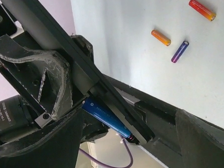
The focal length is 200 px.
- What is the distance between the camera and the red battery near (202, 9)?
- 25.7 cm.
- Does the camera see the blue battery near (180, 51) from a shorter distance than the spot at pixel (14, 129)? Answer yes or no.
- No.
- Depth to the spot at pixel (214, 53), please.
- 26.7 cm.
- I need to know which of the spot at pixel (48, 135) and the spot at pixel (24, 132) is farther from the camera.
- The spot at pixel (24, 132).
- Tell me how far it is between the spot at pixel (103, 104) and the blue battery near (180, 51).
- 21.4 cm.
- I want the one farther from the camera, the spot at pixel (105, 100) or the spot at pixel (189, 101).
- The spot at pixel (189, 101).
